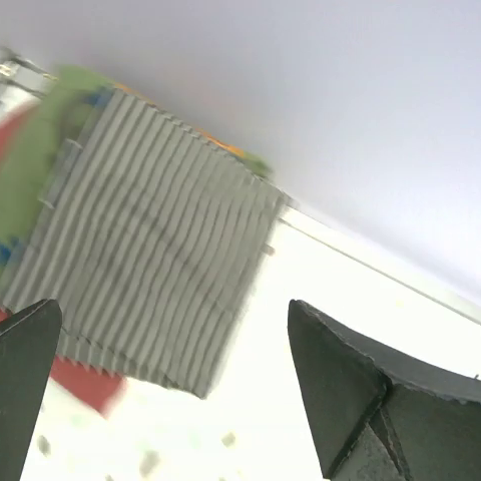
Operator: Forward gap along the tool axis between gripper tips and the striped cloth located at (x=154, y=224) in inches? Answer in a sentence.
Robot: I'd say 6.1 inches.
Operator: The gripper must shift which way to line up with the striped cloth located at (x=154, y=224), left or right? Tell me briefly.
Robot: Left, no doubt.
